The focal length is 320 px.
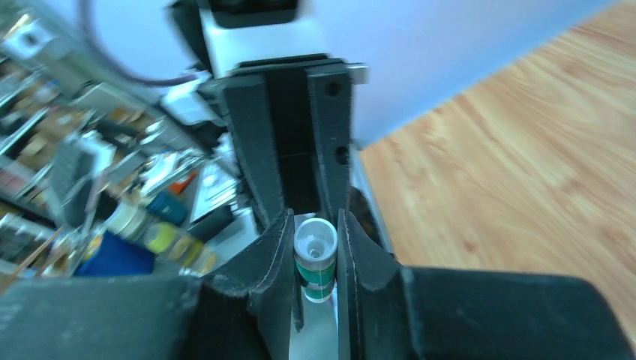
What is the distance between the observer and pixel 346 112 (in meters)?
0.160

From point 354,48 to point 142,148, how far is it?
550 millimetres

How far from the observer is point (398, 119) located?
31.60 inches

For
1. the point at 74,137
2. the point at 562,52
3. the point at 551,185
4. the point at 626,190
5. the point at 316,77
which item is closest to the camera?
the point at 316,77

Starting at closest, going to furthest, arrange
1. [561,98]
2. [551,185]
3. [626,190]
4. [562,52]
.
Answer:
[626,190], [551,185], [561,98], [562,52]

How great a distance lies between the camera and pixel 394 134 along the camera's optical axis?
29.56 inches

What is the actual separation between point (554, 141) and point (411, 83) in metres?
0.321

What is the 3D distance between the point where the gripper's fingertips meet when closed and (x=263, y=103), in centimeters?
5.7

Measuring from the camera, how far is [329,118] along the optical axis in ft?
0.522

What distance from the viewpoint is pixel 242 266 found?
80mm

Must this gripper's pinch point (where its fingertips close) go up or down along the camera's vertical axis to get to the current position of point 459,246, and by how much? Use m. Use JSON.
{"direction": "down", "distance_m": 0.090}

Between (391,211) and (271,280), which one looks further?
(391,211)

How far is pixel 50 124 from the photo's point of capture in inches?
131.19

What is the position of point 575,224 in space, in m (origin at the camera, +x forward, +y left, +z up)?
(0.434, -0.355, -0.063)

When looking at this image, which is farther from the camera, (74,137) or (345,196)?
(74,137)

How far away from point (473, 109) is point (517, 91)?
0.083 meters

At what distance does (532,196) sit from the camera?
0.488m

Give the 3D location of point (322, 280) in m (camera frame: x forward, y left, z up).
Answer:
(0.143, -0.004, -0.045)

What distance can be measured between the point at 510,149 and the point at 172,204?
2575 millimetres

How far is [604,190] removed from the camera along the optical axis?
43.8 centimetres

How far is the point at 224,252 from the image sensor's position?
843 millimetres

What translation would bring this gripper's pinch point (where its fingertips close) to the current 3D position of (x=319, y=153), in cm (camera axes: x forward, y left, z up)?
(1.2, -0.8, 3.0)

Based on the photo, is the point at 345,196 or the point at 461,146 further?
the point at 461,146

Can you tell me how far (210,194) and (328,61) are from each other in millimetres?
976

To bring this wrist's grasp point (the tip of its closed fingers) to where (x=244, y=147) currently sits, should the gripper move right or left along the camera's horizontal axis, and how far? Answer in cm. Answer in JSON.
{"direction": "left", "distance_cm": 2.9}

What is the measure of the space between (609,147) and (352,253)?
569 mm

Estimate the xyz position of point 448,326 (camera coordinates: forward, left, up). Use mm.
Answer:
(31, -13, -14)
